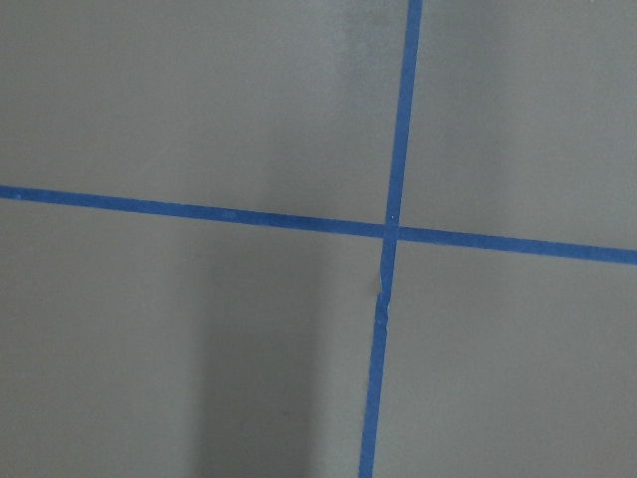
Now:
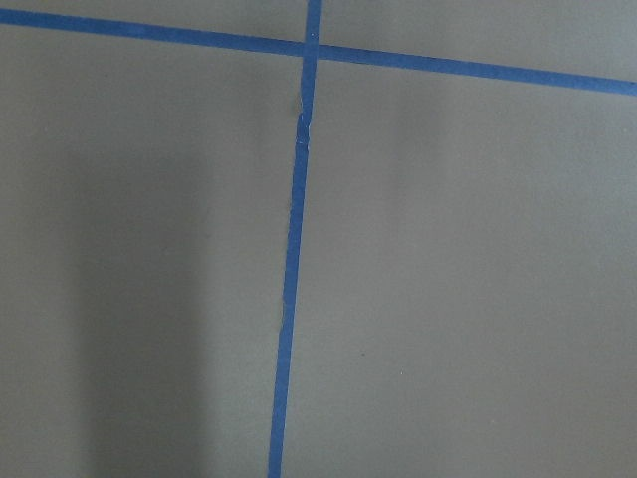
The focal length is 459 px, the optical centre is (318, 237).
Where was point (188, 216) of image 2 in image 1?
[266, 390]
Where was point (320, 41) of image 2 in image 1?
[400, 223]
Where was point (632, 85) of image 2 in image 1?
out of view
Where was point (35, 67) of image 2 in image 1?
[139, 247]
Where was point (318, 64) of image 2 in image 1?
[397, 244]
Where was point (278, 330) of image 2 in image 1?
out of view
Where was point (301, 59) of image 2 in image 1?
[381, 240]
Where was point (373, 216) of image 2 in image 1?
[454, 399]
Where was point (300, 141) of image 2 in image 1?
[378, 320]
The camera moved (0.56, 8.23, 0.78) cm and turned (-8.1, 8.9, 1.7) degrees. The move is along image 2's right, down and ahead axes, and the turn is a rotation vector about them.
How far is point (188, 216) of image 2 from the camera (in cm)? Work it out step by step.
Same point in image 1: (266, 390)
Lens distortion: small
With the camera's turn undone = (266, 390) rotated by (8.1, -8.9, -1.7) degrees = (199, 326)
Disparity in y = 326 - 216 = 110 px
Pixels from centre = 326 - 237 = 89 px
Depth = (focal length · move down - pixels from centre · move ahead) / disparity = (459 · 8.23 - 89 · 0.78) / 110 = (3777.57 - 69.42) / 110 = 3708.15 / 110 = 33.7 cm
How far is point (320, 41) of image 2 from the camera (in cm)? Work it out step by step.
Same point in image 1: (400, 223)
Lens distortion: small
With the camera's turn undone = (400, 223) rotated by (8.1, -8.9, -1.7) degrees = (327, 157)
Disparity in y = 157 - 41 = 116 px
Pixels from centre = 157 - 237 = -80 px
Depth = (focal length · move down - pixels from centre · move ahead) / disparity = (459 · 8.23 - (-80) · 0.78) / 116 = (3777.57 - (-62.4)) / 116 = 3839.97 / 116 = 33.1 cm
